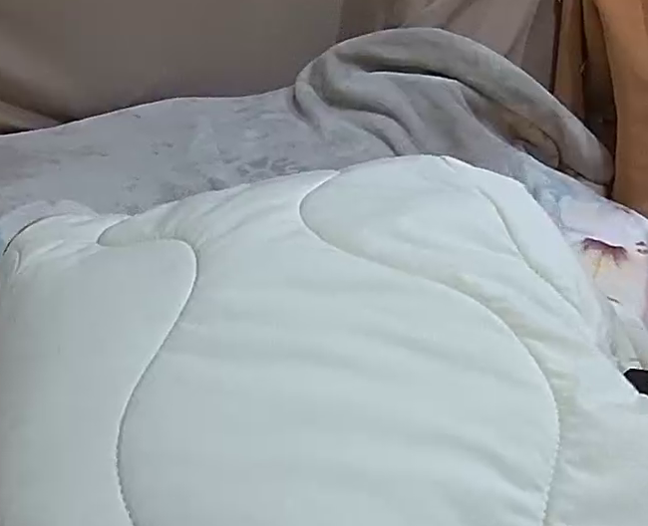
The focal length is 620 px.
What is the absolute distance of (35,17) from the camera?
1.780 feet

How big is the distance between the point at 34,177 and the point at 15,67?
156 millimetres

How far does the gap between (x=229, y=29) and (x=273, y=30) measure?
2.10 inches

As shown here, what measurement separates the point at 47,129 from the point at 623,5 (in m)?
0.663

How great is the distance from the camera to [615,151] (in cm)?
68.6

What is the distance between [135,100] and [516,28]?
18.25 inches

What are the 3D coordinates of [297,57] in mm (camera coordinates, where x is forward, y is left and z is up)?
(724, 30, 253)

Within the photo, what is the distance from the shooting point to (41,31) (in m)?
0.556

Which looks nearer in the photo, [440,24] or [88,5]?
[88,5]

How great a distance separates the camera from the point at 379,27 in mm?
690

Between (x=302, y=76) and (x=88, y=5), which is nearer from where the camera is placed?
(x=88, y=5)

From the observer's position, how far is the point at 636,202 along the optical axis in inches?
26.66

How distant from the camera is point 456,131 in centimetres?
61.3

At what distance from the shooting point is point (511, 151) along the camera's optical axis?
63.1 cm

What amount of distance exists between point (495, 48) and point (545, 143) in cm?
13.2

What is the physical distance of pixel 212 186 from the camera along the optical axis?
528 millimetres

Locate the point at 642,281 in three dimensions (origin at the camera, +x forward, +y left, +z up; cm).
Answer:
(49.3, -27.9, -0.4)

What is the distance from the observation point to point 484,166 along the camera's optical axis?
1.965 feet

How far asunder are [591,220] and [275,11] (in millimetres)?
413

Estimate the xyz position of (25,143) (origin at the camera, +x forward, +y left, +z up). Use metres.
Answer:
(0.572, 0.299, 0.135)
